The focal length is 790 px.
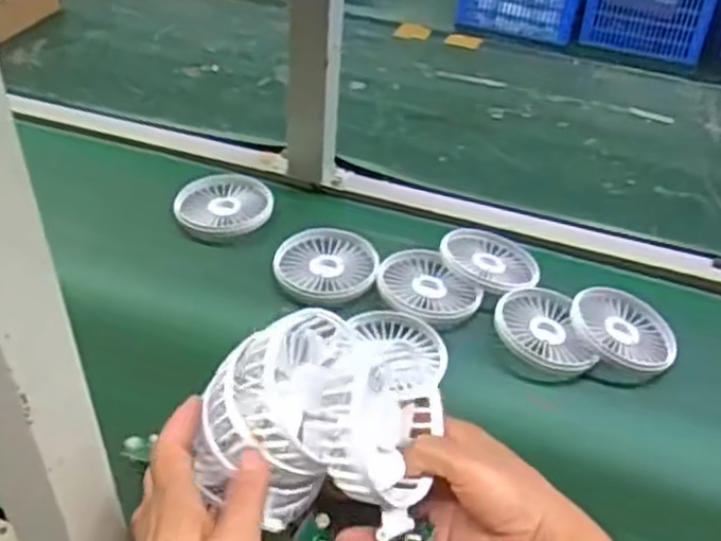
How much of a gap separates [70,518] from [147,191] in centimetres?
38.5

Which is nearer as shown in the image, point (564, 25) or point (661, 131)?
point (661, 131)

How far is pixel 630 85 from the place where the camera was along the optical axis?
0.95 metres

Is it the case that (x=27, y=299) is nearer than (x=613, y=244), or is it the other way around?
(x=27, y=299)

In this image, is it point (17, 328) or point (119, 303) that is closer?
point (17, 328)

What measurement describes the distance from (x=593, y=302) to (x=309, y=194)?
0.29 metres

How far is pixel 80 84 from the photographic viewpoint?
34.94 inches

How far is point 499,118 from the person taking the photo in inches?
34.39

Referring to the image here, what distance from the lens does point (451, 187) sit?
78.4 cm

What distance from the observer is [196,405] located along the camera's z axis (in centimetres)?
46.1

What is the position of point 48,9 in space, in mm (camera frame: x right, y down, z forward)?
(-390, -327, 1005)

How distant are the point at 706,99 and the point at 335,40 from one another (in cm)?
50.7

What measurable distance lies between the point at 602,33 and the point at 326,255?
2.06 metres

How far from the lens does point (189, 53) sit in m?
0.95

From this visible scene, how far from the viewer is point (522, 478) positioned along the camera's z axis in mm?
429

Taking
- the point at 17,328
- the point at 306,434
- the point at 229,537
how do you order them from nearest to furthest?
the point at 17,328, the point at 229,537, the point at 306,434

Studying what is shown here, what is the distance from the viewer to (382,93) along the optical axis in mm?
894

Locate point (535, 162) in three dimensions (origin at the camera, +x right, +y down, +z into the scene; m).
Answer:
(0.181, -0.111, 0.810)

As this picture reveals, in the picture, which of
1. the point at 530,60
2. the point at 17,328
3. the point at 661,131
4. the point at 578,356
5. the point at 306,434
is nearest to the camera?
the point at 17,328

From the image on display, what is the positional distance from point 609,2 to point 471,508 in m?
2.32

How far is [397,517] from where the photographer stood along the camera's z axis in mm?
426

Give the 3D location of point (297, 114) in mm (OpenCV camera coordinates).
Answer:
(-56, -140, 713)

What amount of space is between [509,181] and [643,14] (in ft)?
6.17
